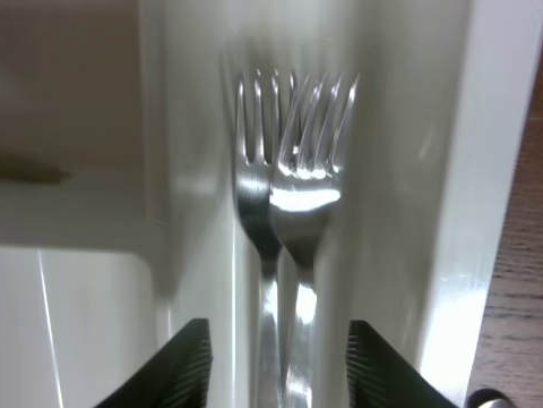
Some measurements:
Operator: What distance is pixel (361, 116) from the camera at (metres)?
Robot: It's roughly 0.138 metres from the lens.
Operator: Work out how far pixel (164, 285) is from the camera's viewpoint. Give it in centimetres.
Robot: Approximately 15.7 centimetres.
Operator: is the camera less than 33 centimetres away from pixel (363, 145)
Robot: Yes.
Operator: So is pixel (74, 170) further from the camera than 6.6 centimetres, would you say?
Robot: Yes.
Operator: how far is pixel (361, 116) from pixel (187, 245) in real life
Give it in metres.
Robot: Approximately 0.086 metres.
